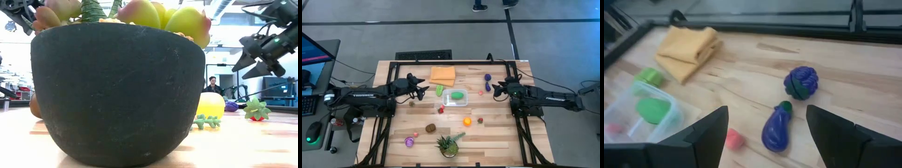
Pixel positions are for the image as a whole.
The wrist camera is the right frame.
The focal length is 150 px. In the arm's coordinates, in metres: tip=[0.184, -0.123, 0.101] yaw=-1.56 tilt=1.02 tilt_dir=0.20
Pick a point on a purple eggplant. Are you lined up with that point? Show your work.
Purple eggplant: pixel (776, 128)
Where the gripper would land if it went straight down: (785, 147)
Gap right in the picture ≈ -0.008 m
Gap up in the picture ≈ 0.021 m
Picture right, in the arm's axes = (cos(yaw), sin(yaw)) = (cos(-1.56), sin(-1.56)) = (0.011, -1.000)
Picture up, in the arm's axes = (-sin(yaw), cos(yaw)) = (1.000, 0.011)
Move = gap right × picture right + gap up × picture up = -0.008 × (0.011, -1.000) + 0.021 × (1.000, 0.011) = (0.021, 0.008) m
Goal = tip + move = (0.184, -0.123) + (0.021, 0.008) = (0.205, -0.115) m
Distance to move = √(0.021² + 0.008²) = 0.022 m
Lined up (within 0.02 m)? 0.022 ≥ 0.02, so no
